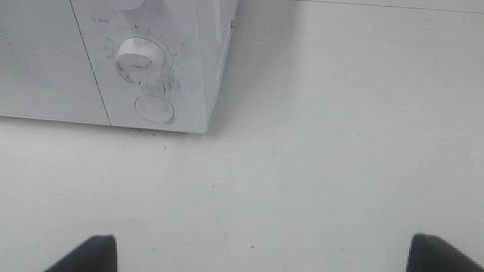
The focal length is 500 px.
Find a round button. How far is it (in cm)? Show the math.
Location: (154, 109)
Opposite edges: (136, 110), (173, 110)
Size in pixels = 173 - 136 = 37 px
Real size ≈ 3.4 cm
Depth = focal length * real size / size in pixels = 500 * 3.4 / 37 = 45.9 cm
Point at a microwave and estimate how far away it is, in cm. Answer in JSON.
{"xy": [98, 22], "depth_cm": 38.0}
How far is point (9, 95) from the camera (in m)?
0.46
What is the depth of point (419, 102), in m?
0.53
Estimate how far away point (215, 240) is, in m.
0.42
